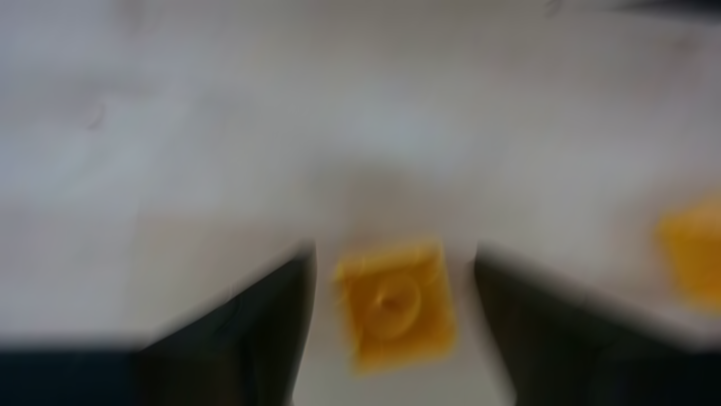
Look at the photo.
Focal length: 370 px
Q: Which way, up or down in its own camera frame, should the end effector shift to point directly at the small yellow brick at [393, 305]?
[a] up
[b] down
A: [b] down
